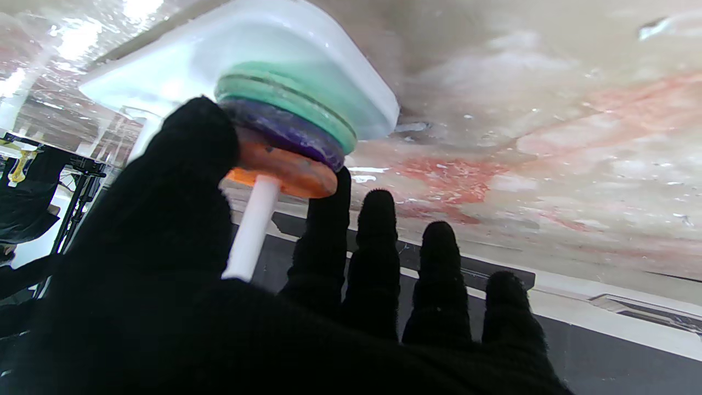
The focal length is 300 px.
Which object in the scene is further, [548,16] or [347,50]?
[347,50]

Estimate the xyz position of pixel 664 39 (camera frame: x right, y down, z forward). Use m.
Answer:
(0.072, -0.036, 0.067)

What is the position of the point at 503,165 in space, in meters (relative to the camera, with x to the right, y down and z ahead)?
(0.079, -0.015, 0.158)

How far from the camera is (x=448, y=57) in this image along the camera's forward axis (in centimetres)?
9.3

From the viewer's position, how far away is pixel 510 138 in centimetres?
13.1

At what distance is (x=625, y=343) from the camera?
0.38 m

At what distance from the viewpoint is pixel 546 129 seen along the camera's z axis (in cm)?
11.8

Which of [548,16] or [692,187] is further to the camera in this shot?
[692,187]

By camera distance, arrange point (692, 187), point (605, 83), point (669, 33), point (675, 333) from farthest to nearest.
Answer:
point (675, 333)
point (692, 187)
point (605, 83)
point (669, 33)

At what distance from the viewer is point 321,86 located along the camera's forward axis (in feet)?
0.34

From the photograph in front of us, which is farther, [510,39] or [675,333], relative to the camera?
[675,333]

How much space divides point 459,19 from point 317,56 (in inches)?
1.62

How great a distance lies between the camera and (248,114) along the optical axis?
100 mm

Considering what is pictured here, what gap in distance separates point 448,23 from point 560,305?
0.49 m

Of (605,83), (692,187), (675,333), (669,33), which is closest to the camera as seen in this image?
(669,33)

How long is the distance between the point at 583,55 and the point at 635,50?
0.01 metres

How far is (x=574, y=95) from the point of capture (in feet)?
0.31

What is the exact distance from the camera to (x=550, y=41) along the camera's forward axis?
7.7cm

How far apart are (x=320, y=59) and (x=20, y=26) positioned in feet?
0.53

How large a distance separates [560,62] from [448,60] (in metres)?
0.03

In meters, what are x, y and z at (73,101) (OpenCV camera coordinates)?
(-0.230, -0.075, 0.242)

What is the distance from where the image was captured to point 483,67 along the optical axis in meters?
0.09

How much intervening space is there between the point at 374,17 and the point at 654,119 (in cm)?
9.8
